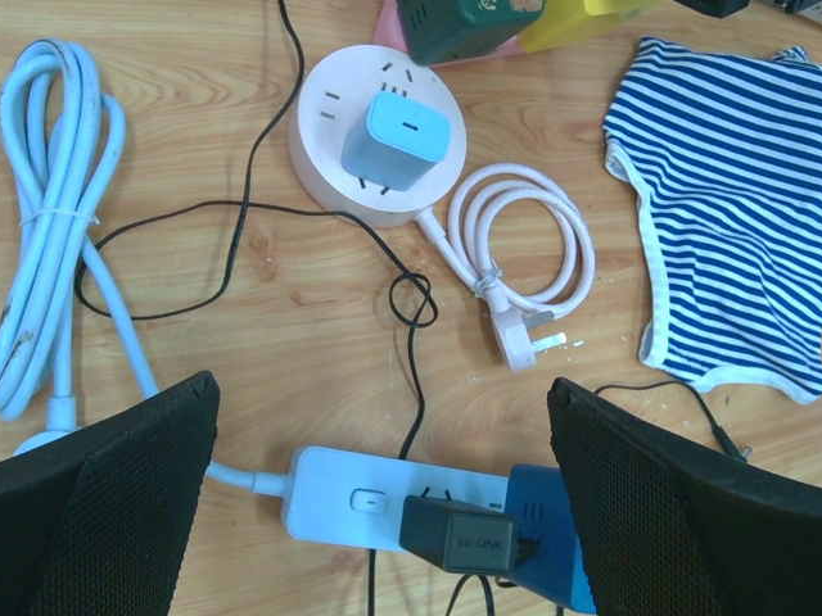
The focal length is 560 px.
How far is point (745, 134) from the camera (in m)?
0.417
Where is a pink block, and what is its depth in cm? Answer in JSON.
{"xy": [389, 37], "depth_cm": 32.5}
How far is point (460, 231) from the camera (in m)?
0.344
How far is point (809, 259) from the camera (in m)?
0.423
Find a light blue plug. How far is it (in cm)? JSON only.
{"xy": [397, 140], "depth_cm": 26.1}
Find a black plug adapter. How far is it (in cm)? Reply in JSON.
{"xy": [457, 535], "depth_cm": 23.2}
